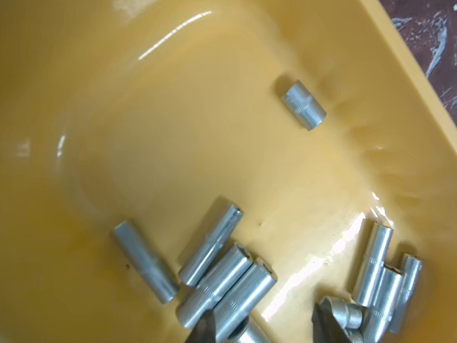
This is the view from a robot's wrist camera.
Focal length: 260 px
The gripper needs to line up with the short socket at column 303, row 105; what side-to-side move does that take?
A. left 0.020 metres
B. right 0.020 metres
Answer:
B
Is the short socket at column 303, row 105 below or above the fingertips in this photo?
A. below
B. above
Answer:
B
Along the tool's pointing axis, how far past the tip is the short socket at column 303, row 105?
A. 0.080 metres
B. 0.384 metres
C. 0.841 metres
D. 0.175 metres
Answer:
A
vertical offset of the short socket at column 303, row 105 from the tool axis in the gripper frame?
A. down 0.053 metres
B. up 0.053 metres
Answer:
B
